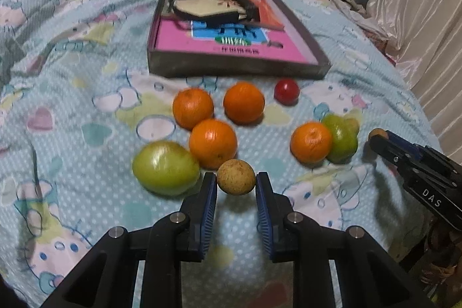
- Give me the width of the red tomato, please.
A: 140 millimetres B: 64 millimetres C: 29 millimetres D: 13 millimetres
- C
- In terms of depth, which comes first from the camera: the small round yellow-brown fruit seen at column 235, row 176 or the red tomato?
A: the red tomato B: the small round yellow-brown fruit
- B
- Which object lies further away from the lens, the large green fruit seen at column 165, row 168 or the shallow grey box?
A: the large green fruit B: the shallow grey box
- B
